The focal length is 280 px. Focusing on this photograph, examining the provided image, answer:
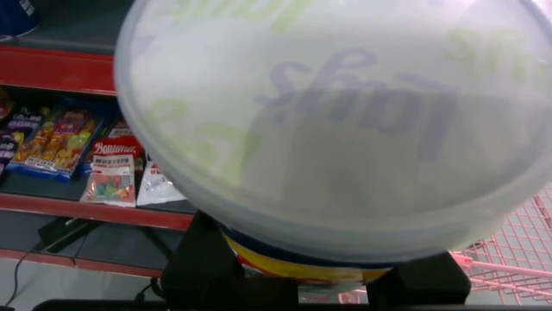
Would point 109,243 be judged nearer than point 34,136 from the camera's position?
No

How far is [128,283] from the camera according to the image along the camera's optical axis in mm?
1007

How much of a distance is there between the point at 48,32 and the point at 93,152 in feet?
1.469

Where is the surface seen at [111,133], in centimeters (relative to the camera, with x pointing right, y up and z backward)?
(-41.5, 5.8, -72.0)

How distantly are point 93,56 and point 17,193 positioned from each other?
0.578 m

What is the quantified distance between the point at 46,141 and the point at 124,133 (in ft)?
0.604

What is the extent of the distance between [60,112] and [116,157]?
0.785ft

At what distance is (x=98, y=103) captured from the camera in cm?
76.4

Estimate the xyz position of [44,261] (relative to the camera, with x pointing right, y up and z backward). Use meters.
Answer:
(-0.806, -0.368, -0.989)

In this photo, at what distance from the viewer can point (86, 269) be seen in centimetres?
100.3

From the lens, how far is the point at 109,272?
1019 mm

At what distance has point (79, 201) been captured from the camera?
0.641 meters

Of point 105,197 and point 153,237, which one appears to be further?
point 153,237

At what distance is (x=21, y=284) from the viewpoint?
1014mm

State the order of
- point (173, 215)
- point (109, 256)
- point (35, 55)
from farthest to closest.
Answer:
point (109, 256) → point (173, 215) → point (35, 55)

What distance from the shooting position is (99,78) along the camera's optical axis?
294 millimetres

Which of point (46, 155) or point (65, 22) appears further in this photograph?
point (46, 155)

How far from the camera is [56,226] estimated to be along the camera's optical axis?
983 millimetres

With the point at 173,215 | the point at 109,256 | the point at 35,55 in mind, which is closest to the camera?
the point at 35,55

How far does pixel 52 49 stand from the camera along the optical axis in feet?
0.946

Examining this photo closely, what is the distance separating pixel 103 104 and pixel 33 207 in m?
0.299

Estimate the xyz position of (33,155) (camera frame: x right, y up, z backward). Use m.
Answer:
(-0.573, 0.001, -0.669)

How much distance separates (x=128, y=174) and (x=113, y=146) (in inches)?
3.34
